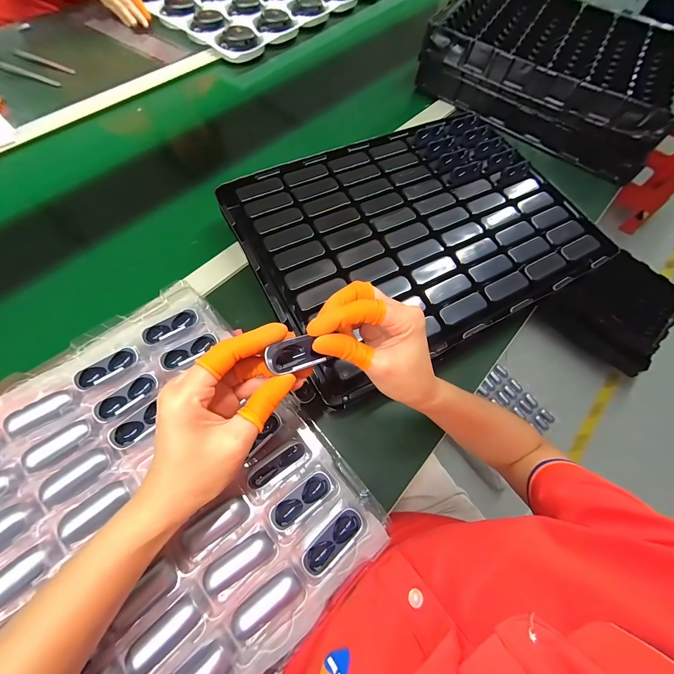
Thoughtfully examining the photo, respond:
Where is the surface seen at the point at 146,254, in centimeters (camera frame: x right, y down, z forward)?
(-33.9, -14.6, 53.6)

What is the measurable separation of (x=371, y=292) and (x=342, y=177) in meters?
0.286

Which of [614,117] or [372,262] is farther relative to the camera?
[614,117]

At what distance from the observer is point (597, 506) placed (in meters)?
0.248

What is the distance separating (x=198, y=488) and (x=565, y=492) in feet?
1.004

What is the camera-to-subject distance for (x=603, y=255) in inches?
16.99

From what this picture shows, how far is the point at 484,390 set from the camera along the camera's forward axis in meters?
1.086

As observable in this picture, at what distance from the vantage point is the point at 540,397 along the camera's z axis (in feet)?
4.628

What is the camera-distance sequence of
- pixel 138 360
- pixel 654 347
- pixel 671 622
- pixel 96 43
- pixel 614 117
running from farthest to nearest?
1. pixel 654 347
2. pixel 96 43
3. pixel 614 117
4. pixel 138 360
5. pixel 671 622

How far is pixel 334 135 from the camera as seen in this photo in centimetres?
74.9

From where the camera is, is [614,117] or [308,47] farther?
[308,47]

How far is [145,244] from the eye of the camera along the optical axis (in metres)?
0.532

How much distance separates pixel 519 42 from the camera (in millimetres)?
563

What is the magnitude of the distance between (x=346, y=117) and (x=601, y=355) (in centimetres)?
126.0

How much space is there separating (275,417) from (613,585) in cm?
27.3

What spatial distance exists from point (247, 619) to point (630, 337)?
143.3cm

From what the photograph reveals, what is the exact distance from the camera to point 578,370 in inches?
50.00

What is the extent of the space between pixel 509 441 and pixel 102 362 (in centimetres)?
44.3

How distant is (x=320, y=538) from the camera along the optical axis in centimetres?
26.9

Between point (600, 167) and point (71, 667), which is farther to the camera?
point (600, 167)

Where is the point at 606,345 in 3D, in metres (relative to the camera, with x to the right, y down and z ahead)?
(1.012, 0.031, 1.135)

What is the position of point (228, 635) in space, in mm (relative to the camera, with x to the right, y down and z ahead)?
(-87, 240, 242)

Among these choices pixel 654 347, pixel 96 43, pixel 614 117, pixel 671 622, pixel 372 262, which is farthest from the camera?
pixel 654 347
